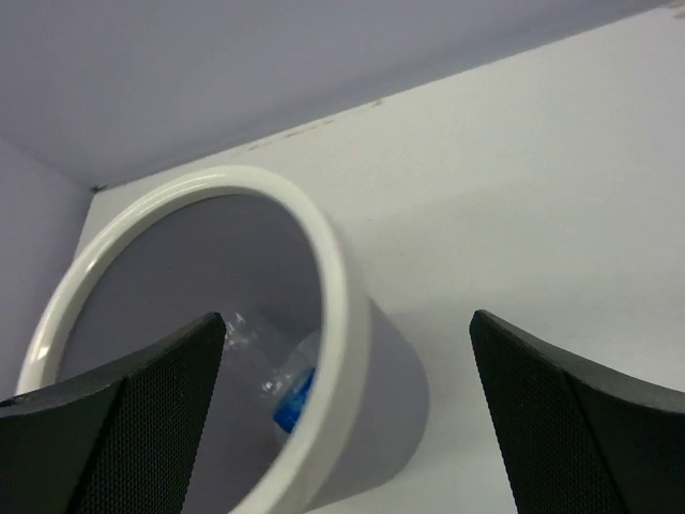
Which sits closer to the camera, the spot at (x=399, y=280) or the spot at (x=596, y=291), in this frame? the spot at (x=596, y=291)
Can you see whether the spot at (x=225, y=429) or the spot at (x=404, y=102) is farther from the camera? the spot at (x=404, y=102)
What's the camera's distance to the spot at (x=415, y=297)? 49.3 centimeters
If I'm looking through this camera, how far away is the spot at (x=217, y=420)? 40.1 centimeters
Estimate depth: the spot at (x=309, y=186). 63.6 centimeters
Please determine how far apart the spot at (x=596, y=291) and the spot at (x=217, y=420) are. 39.1 centimeters
Give me the direct distance from the spot at (x=415, y=297) to the spot at (x=404, y=102). 30.9 centimeters
